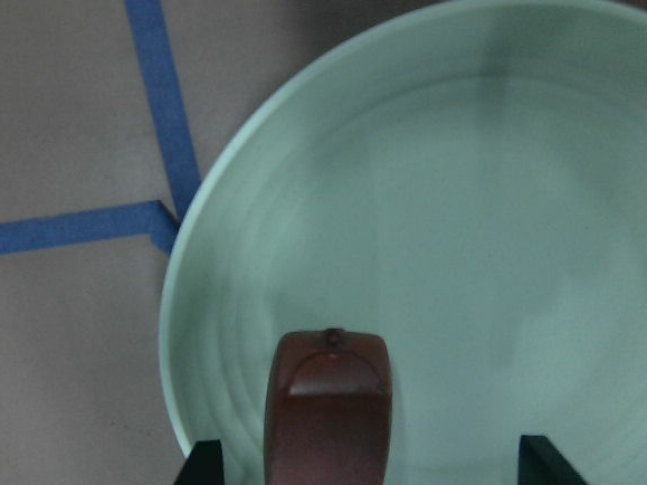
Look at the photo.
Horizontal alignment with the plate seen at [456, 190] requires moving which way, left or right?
Right
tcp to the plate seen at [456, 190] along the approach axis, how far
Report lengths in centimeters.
About 1.0 cm
